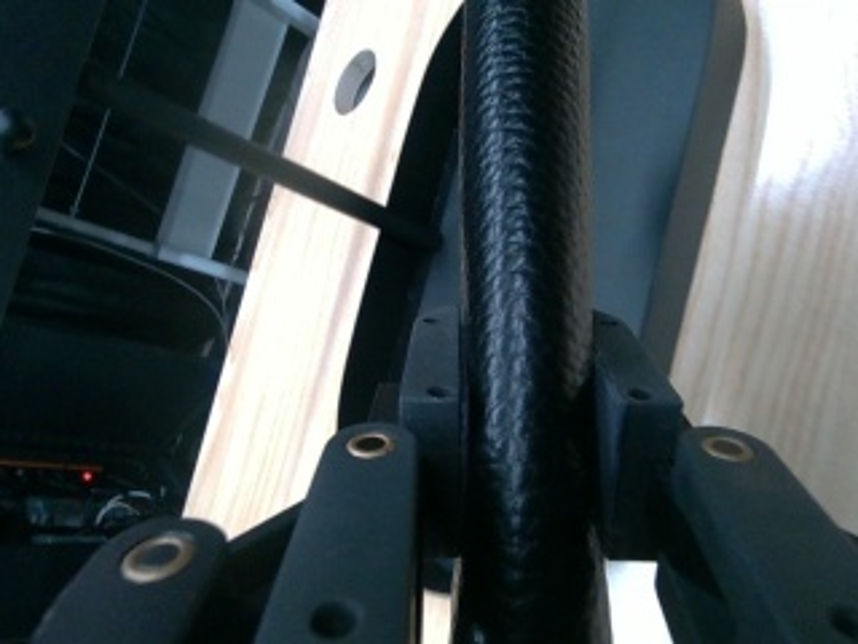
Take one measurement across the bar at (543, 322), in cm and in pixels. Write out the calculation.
Actual span: about 1.9 cm
Edges: (467, 322), (591, 322)
Apparent span = 591 - 467 = 124 px
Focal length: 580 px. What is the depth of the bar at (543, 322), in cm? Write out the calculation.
Distance = focal length * actual span / apparent span = 580 * 1.9 / 124 = 8.9 cm
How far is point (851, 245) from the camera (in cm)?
17.8
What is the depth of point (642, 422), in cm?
7.7
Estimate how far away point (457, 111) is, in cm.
31.2
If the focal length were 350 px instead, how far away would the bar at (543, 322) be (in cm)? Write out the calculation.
Distance = focal length * actual span / apparent span = 350 * 1.9 / 124 = 5.4 cm
